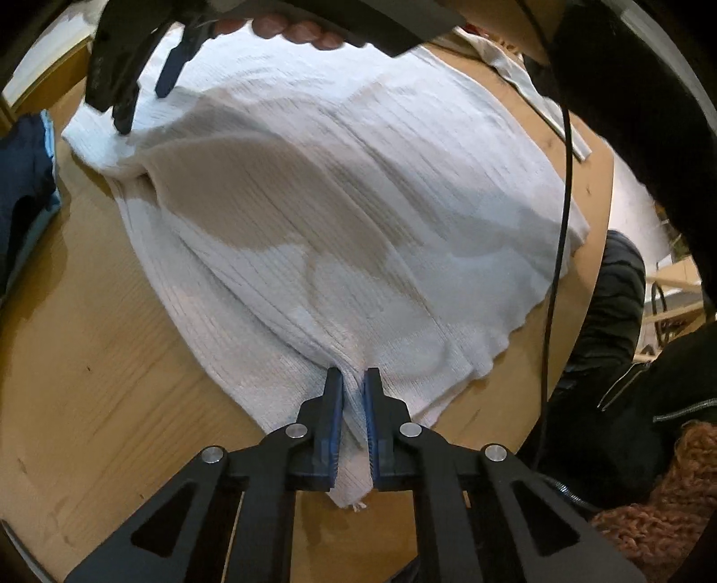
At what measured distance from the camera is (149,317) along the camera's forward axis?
0.129 m

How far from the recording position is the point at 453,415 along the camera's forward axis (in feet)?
0.515

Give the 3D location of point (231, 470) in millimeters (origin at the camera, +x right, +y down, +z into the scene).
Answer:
(-37, 49, 65)

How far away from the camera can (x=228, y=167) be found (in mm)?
146

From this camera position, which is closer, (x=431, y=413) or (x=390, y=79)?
(x=431, y=413)

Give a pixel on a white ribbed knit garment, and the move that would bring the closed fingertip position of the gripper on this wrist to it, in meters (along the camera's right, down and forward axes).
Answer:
(340, 215), offset (-0.008, -0.087, 0.026)

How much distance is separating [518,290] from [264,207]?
0.184 meters

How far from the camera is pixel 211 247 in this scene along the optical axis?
14.5cm

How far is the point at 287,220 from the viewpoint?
0.490ft

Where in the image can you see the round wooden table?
[89,359]

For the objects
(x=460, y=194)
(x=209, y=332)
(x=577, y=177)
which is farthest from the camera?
(x=577, y=177)

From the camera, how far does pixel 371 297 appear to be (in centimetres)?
15.5

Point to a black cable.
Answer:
(564, 225)

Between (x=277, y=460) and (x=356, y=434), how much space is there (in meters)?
0.070

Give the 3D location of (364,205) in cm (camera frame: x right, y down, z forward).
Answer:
(0.6, -6.2, 16.5)

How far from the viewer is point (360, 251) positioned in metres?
0.157

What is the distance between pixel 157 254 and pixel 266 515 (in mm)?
158

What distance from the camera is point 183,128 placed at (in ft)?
0.482

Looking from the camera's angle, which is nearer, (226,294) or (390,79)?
(226,294)
